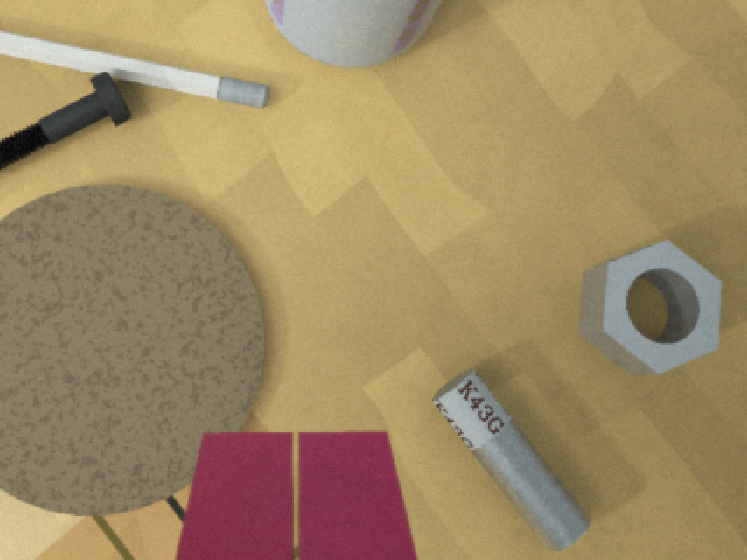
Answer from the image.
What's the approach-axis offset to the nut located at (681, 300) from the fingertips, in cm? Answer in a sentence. Looking down the gripper's axis, the fingertips are behind the nut located at (681, 300) by 10.8 cm.
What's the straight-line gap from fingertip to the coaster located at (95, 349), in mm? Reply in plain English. Straight-line range from the fingertips to the coaster located at (95, 349): 114 mm.
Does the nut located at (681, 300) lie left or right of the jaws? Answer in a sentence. To reach the nut located at (681, 300), the hand has to go right.
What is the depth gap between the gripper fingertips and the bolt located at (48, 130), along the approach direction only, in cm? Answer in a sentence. Only counting the approach direction, the bolt located at (48, 130) is forward of the fingertip plane by 11.5 cm.
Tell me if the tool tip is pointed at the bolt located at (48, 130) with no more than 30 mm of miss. No.
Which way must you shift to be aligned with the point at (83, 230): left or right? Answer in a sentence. In the photo, the point at (83, 230) is found to the left of the gripper.
